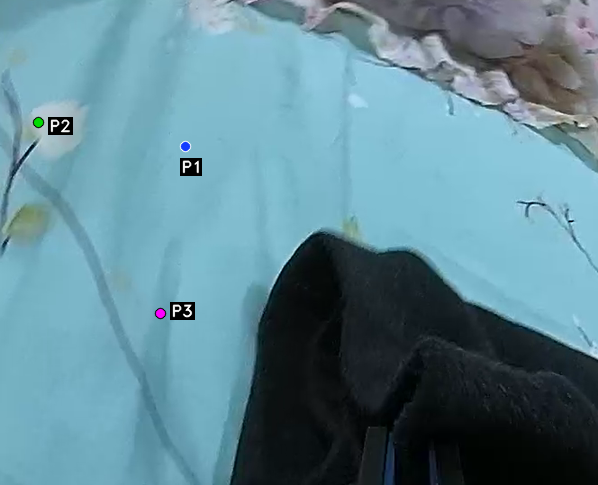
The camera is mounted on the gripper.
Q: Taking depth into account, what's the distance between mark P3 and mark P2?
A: Approx. 0.091 meters
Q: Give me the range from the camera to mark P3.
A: Approx. 0.166 meters
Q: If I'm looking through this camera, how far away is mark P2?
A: Approx. 0.191 meters
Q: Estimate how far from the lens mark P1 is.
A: Approx. 0.217 meters
